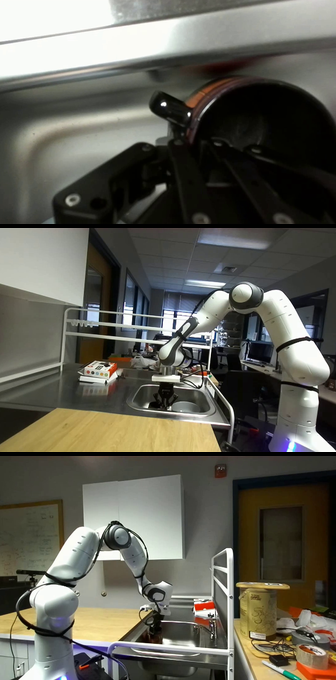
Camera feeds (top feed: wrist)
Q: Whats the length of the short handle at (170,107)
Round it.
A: 3 centimetres.
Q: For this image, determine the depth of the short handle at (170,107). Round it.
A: 15 centimetres.
